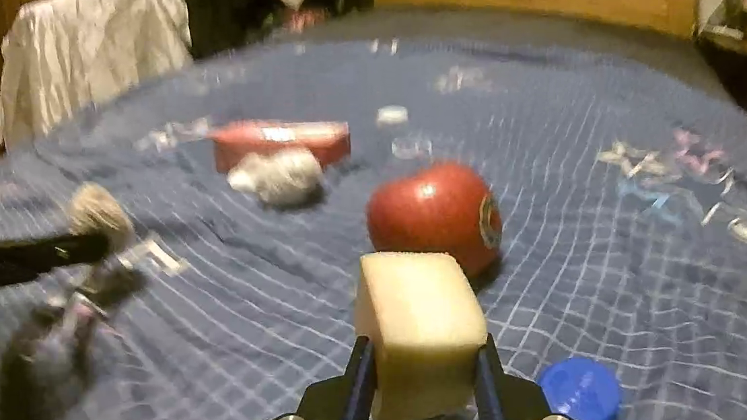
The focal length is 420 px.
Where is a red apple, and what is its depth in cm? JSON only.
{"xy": [435, 214], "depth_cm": 22.2}
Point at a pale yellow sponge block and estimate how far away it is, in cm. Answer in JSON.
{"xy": [421, 318], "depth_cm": 11.7}
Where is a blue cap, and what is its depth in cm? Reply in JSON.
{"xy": [579, 392], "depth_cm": 16.2}
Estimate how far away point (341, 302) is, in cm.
23.3
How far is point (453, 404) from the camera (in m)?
0.12
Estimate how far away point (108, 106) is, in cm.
72.5
